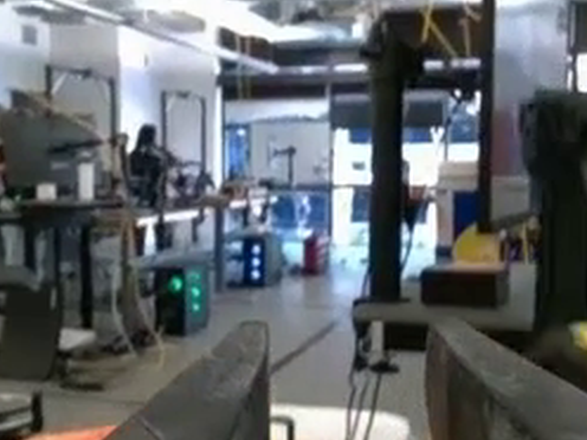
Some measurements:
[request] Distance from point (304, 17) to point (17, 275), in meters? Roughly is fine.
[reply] 3.25 meters
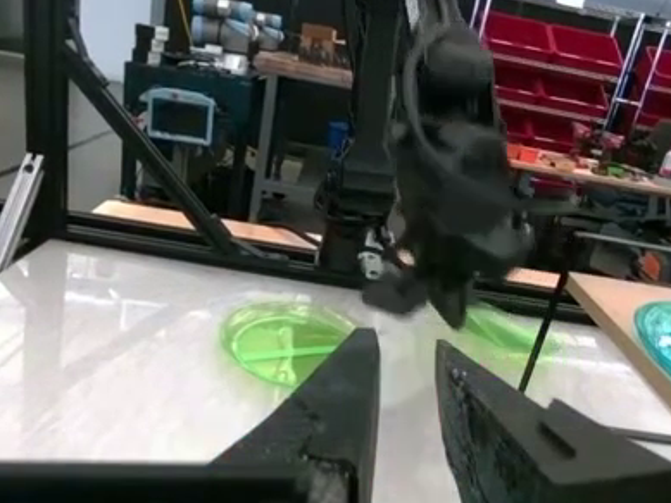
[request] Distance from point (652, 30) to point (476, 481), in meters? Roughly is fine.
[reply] 4.34 meters
